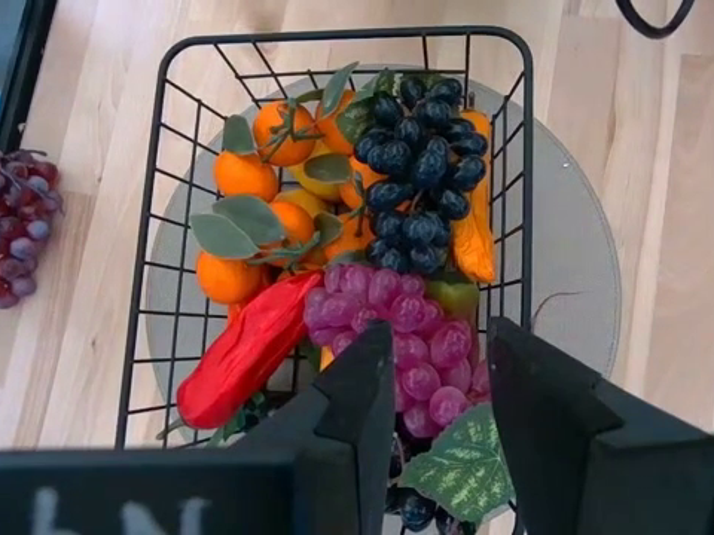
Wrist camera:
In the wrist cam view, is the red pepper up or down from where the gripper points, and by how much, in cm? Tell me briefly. Jog 10.3 cm down.
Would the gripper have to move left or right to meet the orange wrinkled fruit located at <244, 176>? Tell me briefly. From what I can see, left.
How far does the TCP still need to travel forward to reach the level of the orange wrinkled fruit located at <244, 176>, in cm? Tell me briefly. Looks like 21.5 cm.
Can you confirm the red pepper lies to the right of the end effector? No.
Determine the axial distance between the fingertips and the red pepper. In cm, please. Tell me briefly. 16.0 cm or so.
